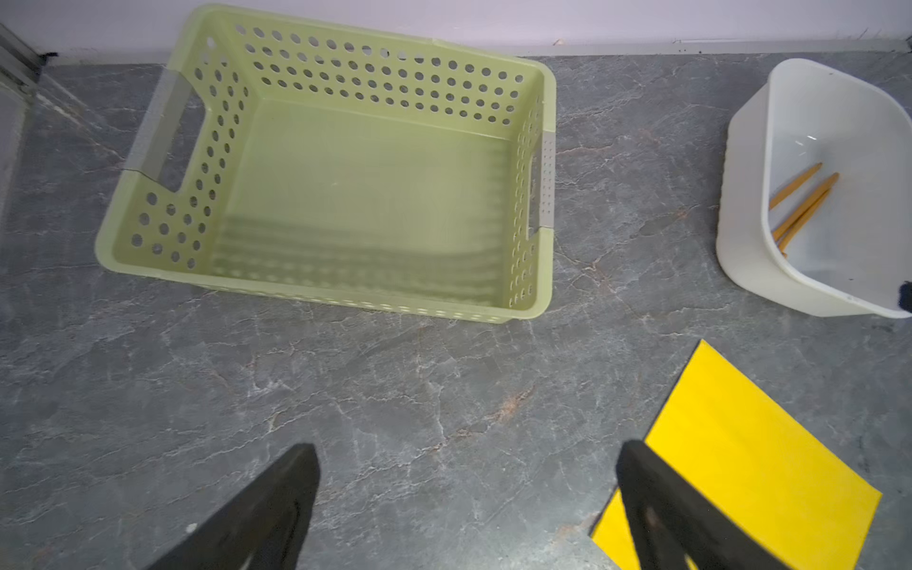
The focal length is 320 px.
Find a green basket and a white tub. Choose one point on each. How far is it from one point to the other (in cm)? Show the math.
Green basket: pixel (365, 191), depth ≈ 31.5 cm
White tub: pixel (815, 117), depth ≈ 36.4 cm
Gap in the image plane ≈ 50.5 cm
Depth gap = 36.4 - 31.5 = 4.9 cm
Straight-line distance = √(gap in the image plane² + depth gap²) = √(50.5² + 4.9²) = 50.7 cm
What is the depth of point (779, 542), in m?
0.276
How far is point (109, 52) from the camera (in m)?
0.336
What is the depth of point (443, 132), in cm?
34.0
